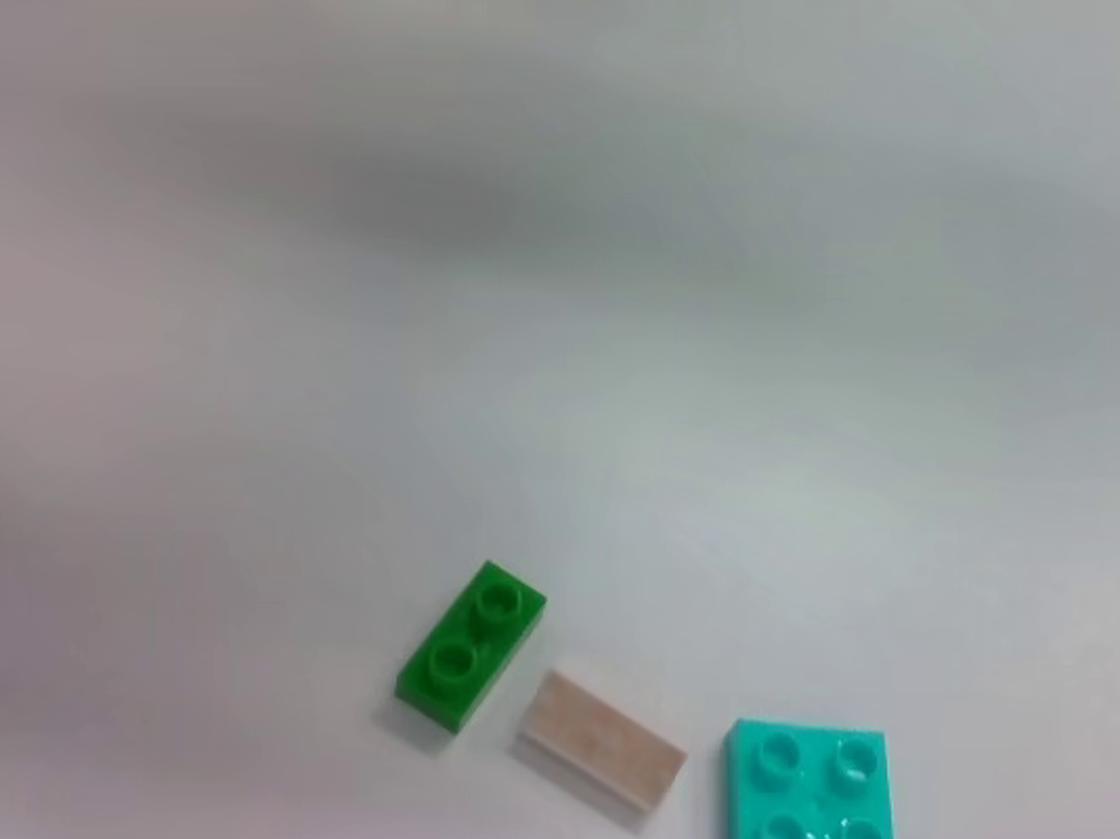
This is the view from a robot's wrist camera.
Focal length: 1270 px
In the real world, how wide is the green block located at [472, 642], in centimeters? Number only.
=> 1.6
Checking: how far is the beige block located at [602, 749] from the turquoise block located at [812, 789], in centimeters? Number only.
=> 4.2
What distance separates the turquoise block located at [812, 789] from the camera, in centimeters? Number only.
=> 24.9
